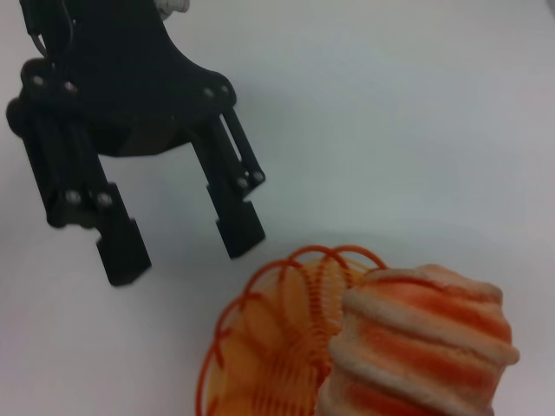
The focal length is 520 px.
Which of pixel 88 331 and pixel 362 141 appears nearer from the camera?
pixel 88 331

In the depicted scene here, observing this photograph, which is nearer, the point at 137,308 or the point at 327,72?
the point at 137,308

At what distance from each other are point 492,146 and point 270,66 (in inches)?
7.65

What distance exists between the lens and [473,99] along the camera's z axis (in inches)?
18.24

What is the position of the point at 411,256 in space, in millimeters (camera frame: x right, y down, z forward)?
(86, 32, 353)

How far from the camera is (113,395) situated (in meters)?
0.275

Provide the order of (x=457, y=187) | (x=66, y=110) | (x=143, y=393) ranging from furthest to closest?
(x=457, y=187) → (x=143, y=393) → (x=66, y=110)

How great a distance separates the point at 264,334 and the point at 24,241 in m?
0.154

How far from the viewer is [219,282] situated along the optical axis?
31.8cm

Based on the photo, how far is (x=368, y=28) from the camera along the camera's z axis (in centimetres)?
50.0

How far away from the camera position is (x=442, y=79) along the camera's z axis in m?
0.473

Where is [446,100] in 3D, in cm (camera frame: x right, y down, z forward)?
(14.1, -9.4, 45.6)

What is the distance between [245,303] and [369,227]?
106 millimetres

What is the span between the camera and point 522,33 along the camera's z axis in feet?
1.768

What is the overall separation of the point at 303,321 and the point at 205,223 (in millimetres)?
91

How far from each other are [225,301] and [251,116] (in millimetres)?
157

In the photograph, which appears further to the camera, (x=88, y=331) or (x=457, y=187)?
(x=457, y=187)

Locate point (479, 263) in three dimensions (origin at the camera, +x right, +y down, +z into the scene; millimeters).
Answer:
(133, 37, 359)

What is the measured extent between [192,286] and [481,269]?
19.2cm

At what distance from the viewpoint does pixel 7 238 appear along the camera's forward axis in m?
0.317

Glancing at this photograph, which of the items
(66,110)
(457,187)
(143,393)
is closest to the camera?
(66,110)

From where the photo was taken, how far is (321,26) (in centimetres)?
48.8

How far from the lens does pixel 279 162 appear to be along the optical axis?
0.382 m
